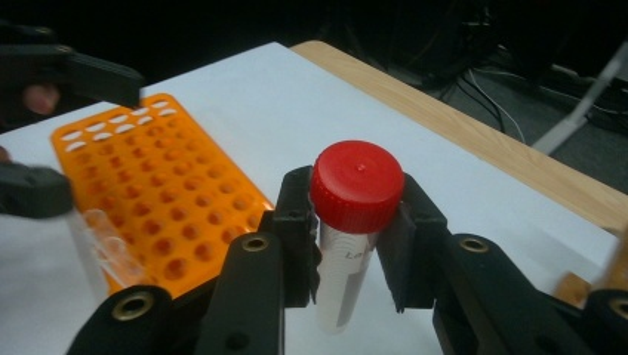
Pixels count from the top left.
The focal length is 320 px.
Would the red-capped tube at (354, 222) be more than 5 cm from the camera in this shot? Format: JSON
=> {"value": true}
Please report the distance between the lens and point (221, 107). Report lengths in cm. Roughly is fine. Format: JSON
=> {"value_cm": 44}
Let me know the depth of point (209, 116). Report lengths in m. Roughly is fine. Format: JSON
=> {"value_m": 0.42}
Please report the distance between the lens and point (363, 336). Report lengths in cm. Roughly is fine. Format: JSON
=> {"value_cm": 24}
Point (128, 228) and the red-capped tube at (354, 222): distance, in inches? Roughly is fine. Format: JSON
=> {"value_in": 9}
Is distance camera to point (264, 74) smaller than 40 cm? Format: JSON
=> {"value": false}
